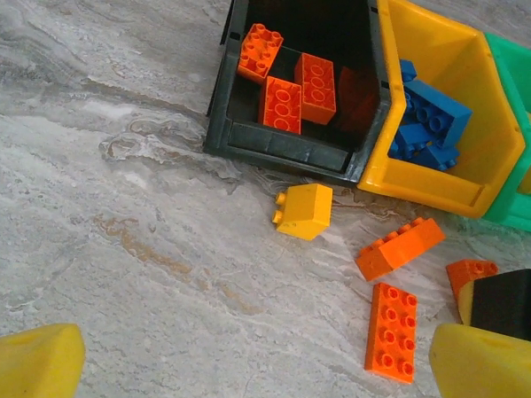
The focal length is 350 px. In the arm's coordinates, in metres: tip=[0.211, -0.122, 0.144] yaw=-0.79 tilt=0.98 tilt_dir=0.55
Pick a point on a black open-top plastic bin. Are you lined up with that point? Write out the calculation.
Black open-top plastic bin: at (332, 30)
Going straight down, the gripper lands at: (186, 373)
Offset right in the image ≈ 0.106 m
Offset up in the image ≈ 0.300 m
Image right, in the arm's axes = (cos(yaw), sin(yaw)) = (cos(-0.79), sin(-0.79)) = (0.704, -0.710)
Image up, in the arm's axes = (-sin(yaw), cos(yaw)) = (0.710, 0.704)
Move = offset right × image right + offset up × image up = 0.106 × (0.704, -0.710) + 0.300 × (0.710, 0.704) = (0.288, 0.136) m
Target = tip + move = (0.211, -0.122) + (0.288, 0.136) = (0.499, 0.014) m
Length of the move = √(0.288² + 0.136²) = 0.318 m
Lined up (within 0.02 m)? 0.318 ≥ 0.02, so no
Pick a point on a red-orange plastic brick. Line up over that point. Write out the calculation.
Red-orange plastic brick: at (390, 354)
Going straight down, the gripper lands at: (186, 373)
Offset right in the image ≈ 0.136 m
Offset up in the image ≈ 0.015 m
Image right, in the arm's axes = (cos(yaw), sin(yaw)) = (cos(-0.79), sin(-0.79)) = (0.704, -0.710)
Image up, in the arm's axes = (-sin(yaw), cos(yaw)) = (0.710, 0.704)
Move = offset right × image right + offset up × image up = 0.136 × (0.704, -0.710) + 0.015 × (0.710, 0.704) = (0.106, -0.086) m
Target = tip + move = (0.211, -0.122) + (0.106, -0.086) = (0.317, -0.208) m
Length of the move = √(0.106² + (-0.086)²) = 0.136 m
Lined up already (within 0.02 m)? 0.136 ≥ 0.02, so no
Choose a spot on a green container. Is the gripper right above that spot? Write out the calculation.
Green container: at (510, 210)
Going straight down, the gripper lands at: (186, 373)
Offset right in the image ≈ 0.257 m
Offset up in the image ≈ 0.128 m
Image right, in the arm's axes = (cos(yaw), sin(yaw)) = (cos(-0.79), sin(-0.79)) = (0.704, -0.710)
Image up, in the arm's axes = (-sin(yaw), cos(yaw)) = (0.710, 0.704)
Move = offset right × image right + offset up × image up = 0.257 × (0.704, -0.710) + 0.128 × (0.710, 0.704) = (0.272, -0.092) m
Target = tip + move = (0.211, -0.122) + (0.272, -0.092) = (0.483, -0.214) m
Length of the move = √(0.272² + (-0.092)²) = 0.287 m
Lined up (within 0.02 m)? 0.287 ≥ 0.02, so no
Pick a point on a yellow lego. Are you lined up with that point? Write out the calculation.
Yellow lego: at (301, 216)
Going straight down, the gripper lands at: (186, 373)
Offset right in the image ≈ 0.067 m
Offset up in the image ≈ 0.100 m
Image right, in the arm's axes = (cos(yaw), sin(yaw)) = (cos(-0.79), sin(-0.79)) = (0.704, -0.710)
Image up, in the arm's axes = (-sin(yaw), cos(yaw)) = (0.710, 0.704)
Move = offset right × image right + offset up × image up = 0.067 × (0.704, -0.710) + 0.100 × (0.710, 0.704) = (0.118, 0.023) m
Target = tip + move = (0.211, -0.122) + (0.118, 0.023) = (0.329, -0.099) m
Length of the move = √(0.118² + 0.023²) = 0.120 m
Lined up (within 0.02 m)? 0.120 ≥ 0.02, so no
